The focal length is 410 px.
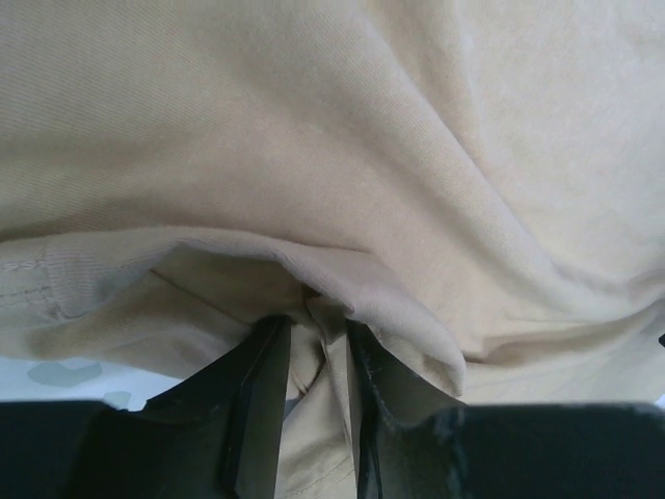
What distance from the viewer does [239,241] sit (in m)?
0.12

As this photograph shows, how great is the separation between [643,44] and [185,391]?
0.24 m

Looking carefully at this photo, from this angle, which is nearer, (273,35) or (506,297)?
(273,35)

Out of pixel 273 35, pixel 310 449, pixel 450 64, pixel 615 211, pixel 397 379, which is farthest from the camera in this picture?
pixel 615 211

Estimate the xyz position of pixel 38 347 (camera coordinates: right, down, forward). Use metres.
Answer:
(-0.090, 0.028, 0.120)

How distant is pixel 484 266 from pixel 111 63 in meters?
0.18

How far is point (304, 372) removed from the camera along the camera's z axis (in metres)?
0.17

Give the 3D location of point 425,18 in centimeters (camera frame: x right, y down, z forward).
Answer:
(2.9, -7.9, 13.5)

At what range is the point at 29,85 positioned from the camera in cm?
9.6

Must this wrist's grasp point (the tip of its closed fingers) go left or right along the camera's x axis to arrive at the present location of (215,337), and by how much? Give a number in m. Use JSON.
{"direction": "left", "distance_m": 0.036}

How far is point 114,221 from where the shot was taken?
11.7 cm

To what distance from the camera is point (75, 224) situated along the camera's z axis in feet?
0.37

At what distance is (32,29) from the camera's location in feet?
0.30

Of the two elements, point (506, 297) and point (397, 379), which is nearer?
point (397, 379)

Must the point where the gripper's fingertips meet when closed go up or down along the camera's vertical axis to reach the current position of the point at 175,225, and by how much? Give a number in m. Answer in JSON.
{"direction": "up", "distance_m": 0.033}

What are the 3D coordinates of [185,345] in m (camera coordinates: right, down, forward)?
(-0.054, 0.032, 0.141)

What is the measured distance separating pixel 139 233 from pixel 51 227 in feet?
0.08

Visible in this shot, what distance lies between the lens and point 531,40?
6.27 inches

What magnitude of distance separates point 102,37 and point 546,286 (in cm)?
23.2

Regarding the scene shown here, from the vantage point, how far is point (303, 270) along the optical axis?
0.12 m

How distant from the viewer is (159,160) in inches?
4.56

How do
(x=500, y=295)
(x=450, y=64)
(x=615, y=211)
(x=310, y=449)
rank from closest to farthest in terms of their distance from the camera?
1. (x=450, y=64)
2. (x=310, y=449)
3. (x=500, y=295)
4. (x=615, y=211)

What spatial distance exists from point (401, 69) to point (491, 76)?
0.05 metres

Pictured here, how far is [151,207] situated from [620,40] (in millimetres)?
212

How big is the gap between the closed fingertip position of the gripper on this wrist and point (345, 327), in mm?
12

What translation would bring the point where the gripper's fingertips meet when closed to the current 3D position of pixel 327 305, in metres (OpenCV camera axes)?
(0.004, -0.004, 0.007)

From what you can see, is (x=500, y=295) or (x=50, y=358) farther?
(x=500, y=295)
